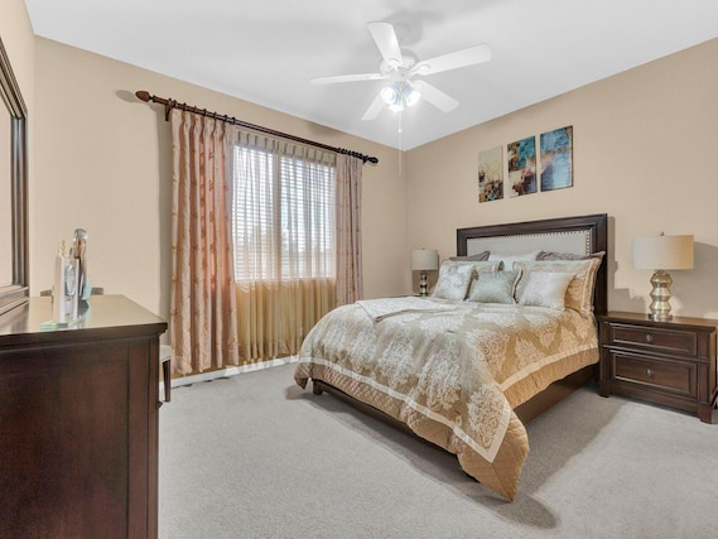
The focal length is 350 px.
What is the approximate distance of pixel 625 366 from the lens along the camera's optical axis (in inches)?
105

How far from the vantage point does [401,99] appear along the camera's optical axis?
9.36 feet

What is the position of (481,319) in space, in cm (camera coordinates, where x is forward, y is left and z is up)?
(226, -80, -33)

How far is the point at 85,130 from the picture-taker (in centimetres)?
291

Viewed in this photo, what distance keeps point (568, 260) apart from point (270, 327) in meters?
3.02

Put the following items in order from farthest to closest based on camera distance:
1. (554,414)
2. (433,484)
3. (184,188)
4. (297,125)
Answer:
1. (297,125)
2. (184,188)
3. (554,414)
4. (433,484)

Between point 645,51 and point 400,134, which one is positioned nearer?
point 645,51

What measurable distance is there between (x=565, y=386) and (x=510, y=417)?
130 cm

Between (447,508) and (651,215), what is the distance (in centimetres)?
296

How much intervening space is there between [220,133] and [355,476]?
3.15 m

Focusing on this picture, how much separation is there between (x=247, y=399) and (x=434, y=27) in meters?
3.17

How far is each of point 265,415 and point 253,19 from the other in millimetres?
2827

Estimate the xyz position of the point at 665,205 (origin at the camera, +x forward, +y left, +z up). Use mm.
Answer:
(2850, -2583, 543)

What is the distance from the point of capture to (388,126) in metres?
4.37

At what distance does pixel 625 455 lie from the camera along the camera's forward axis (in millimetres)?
1919

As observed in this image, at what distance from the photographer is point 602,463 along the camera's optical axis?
1.84 metres

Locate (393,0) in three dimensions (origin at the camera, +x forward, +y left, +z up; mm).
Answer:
(2271, -225, 1744)

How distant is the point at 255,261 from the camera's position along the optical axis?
3707 mm

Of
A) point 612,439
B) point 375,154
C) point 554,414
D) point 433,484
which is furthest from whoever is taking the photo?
point 375,154

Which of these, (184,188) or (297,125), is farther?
(297,125)

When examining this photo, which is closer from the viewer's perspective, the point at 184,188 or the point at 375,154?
the point at 184,188

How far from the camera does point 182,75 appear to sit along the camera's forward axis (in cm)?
326

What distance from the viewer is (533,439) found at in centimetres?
212
